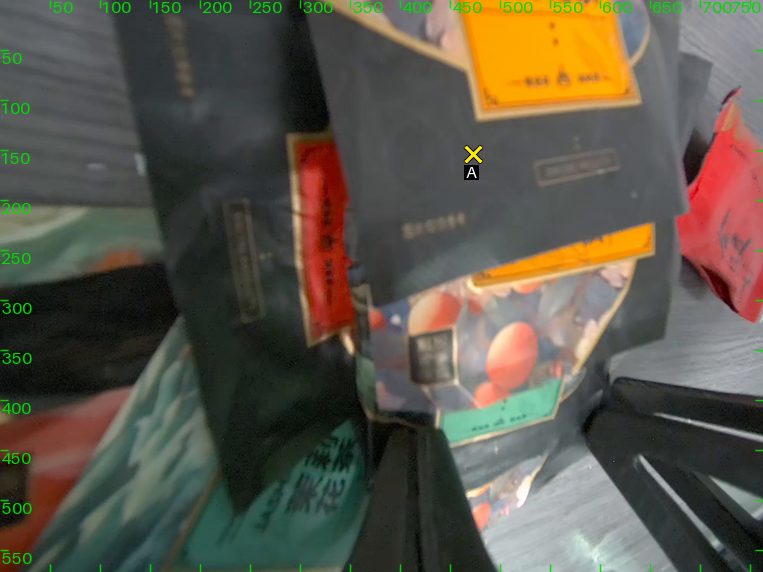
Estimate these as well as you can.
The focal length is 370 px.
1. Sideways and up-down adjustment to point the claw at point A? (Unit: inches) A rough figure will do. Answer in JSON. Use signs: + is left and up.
{"left_in": 0, "up_in": 3}
